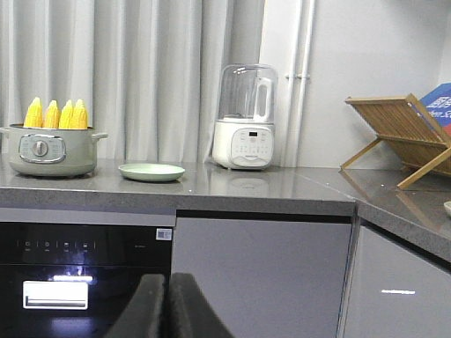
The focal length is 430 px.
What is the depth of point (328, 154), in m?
1.74
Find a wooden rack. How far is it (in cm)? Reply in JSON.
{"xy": [401, 121], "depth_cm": 138.3}
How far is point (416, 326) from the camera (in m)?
0.87
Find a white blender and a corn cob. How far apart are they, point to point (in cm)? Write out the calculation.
White blender: at (244, 128), depth: about 147.7 cm
Corn cob: at (33, 121), depth: about 126.8 cm
Difference across the image: about 65.1 cm
Depth difference = 147.7 - 126.8 = 20.9 cm
Distance = sqrt(difference across the image^2 + depth difference^2) = sqrt(65.1^2 + 20.9^2) = 68.4 cm
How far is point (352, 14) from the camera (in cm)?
161.9
